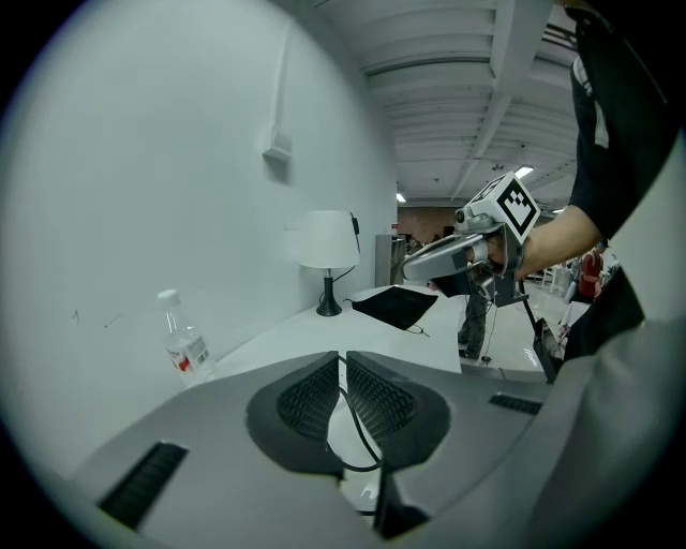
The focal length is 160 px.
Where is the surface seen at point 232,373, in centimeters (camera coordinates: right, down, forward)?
(-25.5, 22.7, 29.5)

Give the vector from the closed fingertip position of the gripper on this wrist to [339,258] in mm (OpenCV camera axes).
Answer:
(-19, -101, 357)

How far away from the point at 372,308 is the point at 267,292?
0.386 m

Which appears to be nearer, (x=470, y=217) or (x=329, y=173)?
(x=470, y=217)

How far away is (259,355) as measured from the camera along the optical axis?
36.7 cm

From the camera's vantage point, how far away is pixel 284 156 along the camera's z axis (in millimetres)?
406

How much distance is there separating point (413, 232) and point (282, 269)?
4.710m

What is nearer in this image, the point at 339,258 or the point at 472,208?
the point at 472,208

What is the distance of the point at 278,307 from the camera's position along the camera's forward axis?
1.669 feet

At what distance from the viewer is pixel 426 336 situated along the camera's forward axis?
43.6 centimetres

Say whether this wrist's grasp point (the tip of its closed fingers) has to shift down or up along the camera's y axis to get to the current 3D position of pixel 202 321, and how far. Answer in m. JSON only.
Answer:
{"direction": "down", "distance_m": 0.053}

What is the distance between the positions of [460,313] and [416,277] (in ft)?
1.774

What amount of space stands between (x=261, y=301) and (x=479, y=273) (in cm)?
51.6

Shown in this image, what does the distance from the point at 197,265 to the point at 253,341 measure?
26.0 cm

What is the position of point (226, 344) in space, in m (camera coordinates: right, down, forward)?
(-0.306, 0.183, 0.353)

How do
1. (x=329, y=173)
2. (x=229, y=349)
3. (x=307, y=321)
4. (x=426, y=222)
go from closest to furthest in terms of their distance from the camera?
1. (x=229, y=349)
2. (x=307, y=321)
3. (x=329, y=173)
4. (x=426, y=222)

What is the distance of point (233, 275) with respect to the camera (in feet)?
1.200

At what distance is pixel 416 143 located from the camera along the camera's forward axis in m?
2.019

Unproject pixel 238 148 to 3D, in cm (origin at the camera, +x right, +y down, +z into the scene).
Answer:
(-26.8, -32.7, 30.9)

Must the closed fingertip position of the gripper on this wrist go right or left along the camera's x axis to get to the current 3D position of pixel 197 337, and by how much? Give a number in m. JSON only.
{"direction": "left", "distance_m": 0.237}

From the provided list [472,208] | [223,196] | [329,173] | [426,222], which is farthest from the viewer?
[426,222]

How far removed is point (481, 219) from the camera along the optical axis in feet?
0.518

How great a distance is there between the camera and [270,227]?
17.77 inches

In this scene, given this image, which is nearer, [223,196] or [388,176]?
[223,196]

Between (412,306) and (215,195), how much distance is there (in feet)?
2.413

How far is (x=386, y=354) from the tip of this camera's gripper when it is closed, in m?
0.322

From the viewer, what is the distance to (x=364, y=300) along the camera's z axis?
0.689 m
